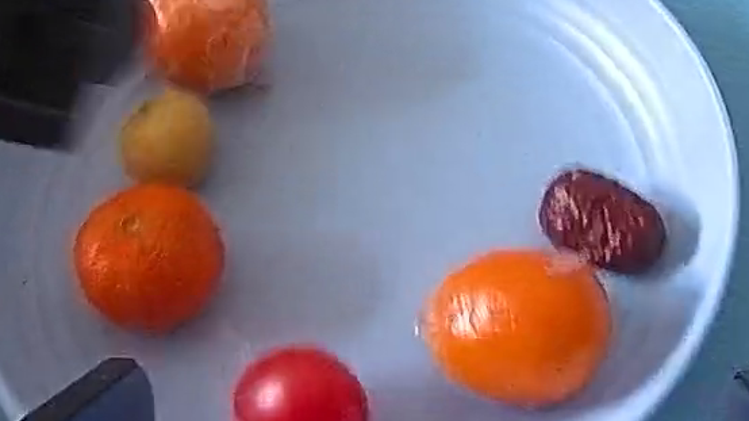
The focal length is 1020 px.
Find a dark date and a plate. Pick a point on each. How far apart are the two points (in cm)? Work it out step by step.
Dark date: at (599, 219), depth: about 23.9 cm
Plate: at (457, 56), depth: about 28.7 cm
Offset across the image: about 5.4 cm
Depth offset = 28.7 - 23.9 = 4.8 cm
Total distance = sqrt(offset across the image^2 + depth offset^2) = sqrt(5.4^2 + 4.8^2) = 7.2 cm
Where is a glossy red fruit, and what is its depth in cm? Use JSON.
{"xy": [299, 404], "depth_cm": 20.7}
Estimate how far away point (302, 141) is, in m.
0.28
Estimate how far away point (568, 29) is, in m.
0.28
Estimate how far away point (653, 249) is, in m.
0.24
